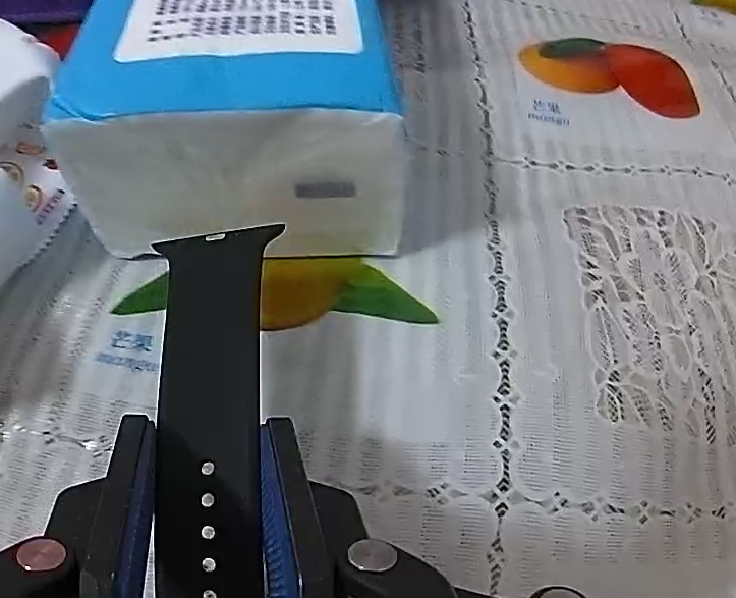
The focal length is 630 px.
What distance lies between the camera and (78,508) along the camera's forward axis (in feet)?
0.27

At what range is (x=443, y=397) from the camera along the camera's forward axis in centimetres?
15.6

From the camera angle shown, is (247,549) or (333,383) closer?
(247,549)

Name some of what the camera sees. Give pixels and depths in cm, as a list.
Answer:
- blue tissue pack [244,60]: 14.3 cm
- black watch strap [214,397]: 11.9 cm
- table [702,213]: 20.1 cm

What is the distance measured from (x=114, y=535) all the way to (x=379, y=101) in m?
0.11

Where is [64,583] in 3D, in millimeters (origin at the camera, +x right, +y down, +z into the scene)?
(-36, 37, 67)

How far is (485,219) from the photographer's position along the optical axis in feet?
0.63

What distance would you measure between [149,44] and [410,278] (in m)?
0.10

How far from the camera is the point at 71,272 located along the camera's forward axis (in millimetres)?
172

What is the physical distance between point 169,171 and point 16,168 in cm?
9.1

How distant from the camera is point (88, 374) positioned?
152mm

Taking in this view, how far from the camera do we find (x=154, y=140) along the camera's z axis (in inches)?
5.48

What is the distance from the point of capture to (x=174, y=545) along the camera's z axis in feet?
0.33

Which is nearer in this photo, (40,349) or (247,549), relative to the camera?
(247,549)

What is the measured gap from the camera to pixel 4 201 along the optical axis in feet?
0.49

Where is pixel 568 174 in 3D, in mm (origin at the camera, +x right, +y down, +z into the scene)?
(71, -41, 207)

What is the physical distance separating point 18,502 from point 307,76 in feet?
0.41

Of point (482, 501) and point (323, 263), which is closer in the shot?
point (482, 501)
